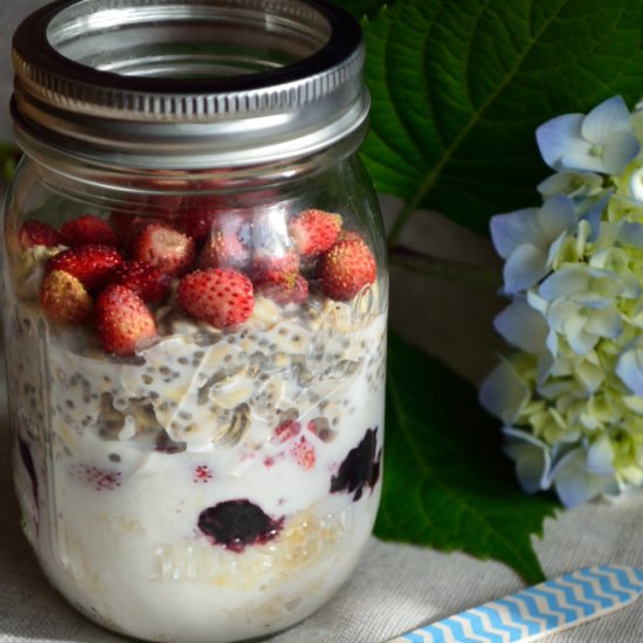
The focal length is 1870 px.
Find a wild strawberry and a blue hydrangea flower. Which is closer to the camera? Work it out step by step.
Wild strawberry: at (216, 296), depth ≈ 35.8 cm
Blue hydrangea flower: at (531, 240), depth ≈ 42.4 cm
Depths: 35.8 < 42.4
Answer: wild strawberry
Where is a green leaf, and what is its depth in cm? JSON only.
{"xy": [450, 469], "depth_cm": 45.7}
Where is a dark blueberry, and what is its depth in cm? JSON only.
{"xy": [237, 525], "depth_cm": 37.8}
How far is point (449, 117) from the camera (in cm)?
44.1
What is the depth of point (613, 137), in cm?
41.4
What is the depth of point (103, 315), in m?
0.359
